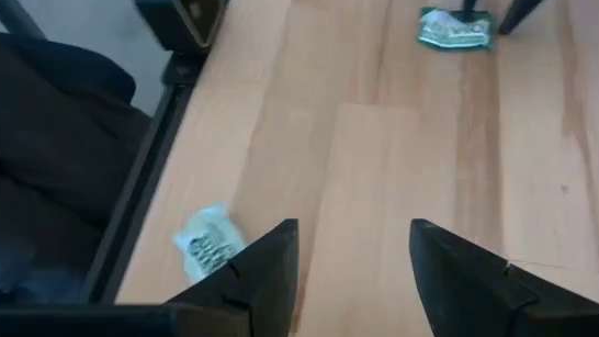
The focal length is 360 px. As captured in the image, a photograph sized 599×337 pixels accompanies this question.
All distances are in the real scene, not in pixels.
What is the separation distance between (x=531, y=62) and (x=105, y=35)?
140.4 cm

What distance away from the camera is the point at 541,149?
0.615ft

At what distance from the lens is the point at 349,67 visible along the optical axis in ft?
0.74

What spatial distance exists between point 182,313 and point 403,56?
0.22 meters

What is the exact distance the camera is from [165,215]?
0.657ft

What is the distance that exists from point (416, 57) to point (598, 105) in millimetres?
107

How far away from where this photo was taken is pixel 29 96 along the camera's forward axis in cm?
46.1

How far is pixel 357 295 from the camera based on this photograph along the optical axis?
170 mm

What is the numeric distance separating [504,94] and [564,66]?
0.04 m

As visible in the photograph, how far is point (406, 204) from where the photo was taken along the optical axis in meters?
0.18

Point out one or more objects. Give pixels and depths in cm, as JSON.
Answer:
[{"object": "black frame rail", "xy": [147, 181], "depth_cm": 21.1}]

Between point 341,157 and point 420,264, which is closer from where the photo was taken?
point 420,264

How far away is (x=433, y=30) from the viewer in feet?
0.74

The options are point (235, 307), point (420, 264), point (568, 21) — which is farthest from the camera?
point (568, 21)

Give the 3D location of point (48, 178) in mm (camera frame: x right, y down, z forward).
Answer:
(-308, 12, 456)

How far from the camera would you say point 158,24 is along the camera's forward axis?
0.21 metres

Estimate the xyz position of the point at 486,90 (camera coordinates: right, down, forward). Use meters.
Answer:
(0.112, -0.047, 0.207)

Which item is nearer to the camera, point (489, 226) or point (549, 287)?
point (549, 287)
